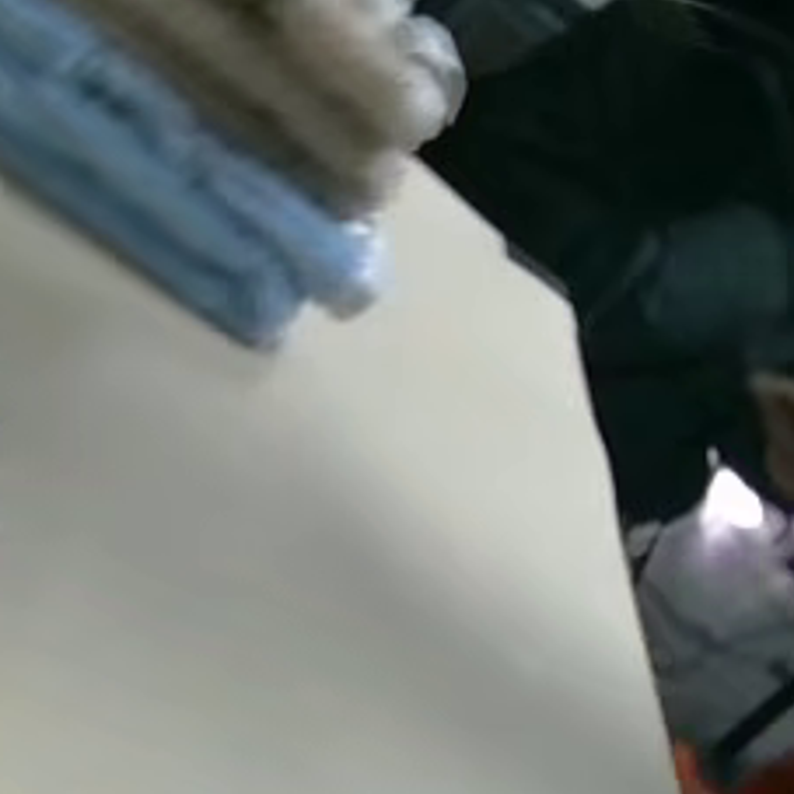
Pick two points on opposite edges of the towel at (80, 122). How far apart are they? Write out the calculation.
Physical span: about 3.9 cm
Opposite edges: (33, 187), (128, 58)
Span in pixels = sqrt((128 - 33)^2 + (187 - 58)^2) = 160 px
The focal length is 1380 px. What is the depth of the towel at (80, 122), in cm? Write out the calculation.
Distance from the camera = focal length * physical span / span in pixels = 1380 * 3.9 / 160 = 33.6 cm
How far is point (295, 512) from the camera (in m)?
0.313
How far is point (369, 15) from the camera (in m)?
0.338
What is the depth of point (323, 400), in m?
0.381
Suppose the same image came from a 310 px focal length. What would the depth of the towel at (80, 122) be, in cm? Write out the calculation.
Distance from the camera = focal length * physical span / span in pixels = 310 * 3.9 / 160 = 7.6 cm
